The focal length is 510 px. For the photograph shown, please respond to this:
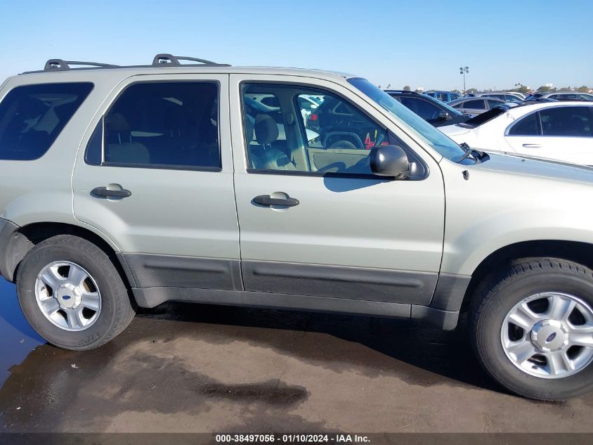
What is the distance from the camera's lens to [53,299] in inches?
144

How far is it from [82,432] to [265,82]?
7.69ft

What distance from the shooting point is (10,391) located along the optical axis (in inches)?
129

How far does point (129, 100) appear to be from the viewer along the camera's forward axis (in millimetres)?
3505

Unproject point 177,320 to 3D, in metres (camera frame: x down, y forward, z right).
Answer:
(0.81, 4.26, -0.99)

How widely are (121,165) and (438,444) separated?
8.38 ft

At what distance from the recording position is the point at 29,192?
3.51 meters

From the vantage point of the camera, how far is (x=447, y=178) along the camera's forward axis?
298 cm

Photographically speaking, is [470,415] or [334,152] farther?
[334,152]

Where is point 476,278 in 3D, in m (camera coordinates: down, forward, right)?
(0.35, 3.24, 1.13)

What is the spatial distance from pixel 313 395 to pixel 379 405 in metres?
0.40

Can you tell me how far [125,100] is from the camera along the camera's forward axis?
11.5ft

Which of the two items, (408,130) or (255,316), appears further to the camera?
(255,316)

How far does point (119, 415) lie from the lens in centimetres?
302

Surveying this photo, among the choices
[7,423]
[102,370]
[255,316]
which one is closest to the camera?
[7,423]

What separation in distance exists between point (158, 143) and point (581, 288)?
2720 millimetres

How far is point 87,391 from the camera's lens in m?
3.26

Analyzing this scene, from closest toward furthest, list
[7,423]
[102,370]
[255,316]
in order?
1. [7,423]
2. [102,370]
3. [255,316]

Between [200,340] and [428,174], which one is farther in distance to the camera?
[200,340]

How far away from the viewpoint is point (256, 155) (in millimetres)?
3285

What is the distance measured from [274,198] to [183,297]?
1.03 meters

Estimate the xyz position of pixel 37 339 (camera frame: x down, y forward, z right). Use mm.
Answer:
(896, 3932, -1978)

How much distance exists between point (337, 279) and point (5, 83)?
2.81m
